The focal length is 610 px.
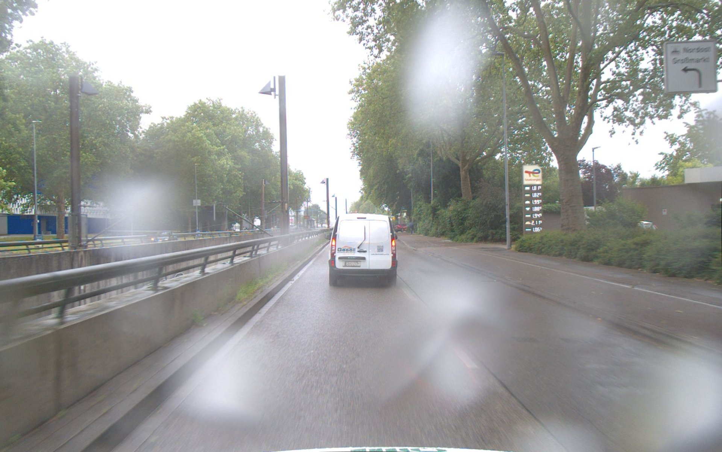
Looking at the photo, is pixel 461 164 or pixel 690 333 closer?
pixel 690 333

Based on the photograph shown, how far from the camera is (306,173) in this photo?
14.6 m

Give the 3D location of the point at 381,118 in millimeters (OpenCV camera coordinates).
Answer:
(1096, -7551, 46276)

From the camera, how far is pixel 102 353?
516cm

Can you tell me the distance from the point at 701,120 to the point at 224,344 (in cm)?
5585

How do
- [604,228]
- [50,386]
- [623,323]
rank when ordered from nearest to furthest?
1. [50,386]
2. [623,323]
3. [604,228]

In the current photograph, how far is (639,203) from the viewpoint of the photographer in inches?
1115

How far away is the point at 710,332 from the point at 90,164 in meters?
64.2

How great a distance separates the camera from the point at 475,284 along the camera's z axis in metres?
16.4

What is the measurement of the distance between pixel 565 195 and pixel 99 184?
62583 mm

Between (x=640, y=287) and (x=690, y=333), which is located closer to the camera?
(x=690, y=333)

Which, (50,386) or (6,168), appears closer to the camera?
(50,386)

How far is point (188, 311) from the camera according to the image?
7900mm

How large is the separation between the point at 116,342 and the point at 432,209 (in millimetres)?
61820

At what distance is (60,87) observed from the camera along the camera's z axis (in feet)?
210

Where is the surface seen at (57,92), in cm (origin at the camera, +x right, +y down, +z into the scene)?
(-3389, -1355, 6645)

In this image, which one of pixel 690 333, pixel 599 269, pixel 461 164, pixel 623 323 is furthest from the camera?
pixel 461 164

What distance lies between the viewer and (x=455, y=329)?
30.4 feet

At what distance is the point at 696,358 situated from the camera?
7.34m

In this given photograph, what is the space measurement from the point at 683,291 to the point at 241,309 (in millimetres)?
9015

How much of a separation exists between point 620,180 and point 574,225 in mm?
19866

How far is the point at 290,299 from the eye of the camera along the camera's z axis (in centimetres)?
1279

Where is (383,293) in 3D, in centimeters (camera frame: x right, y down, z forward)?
(40, 161, 1446)
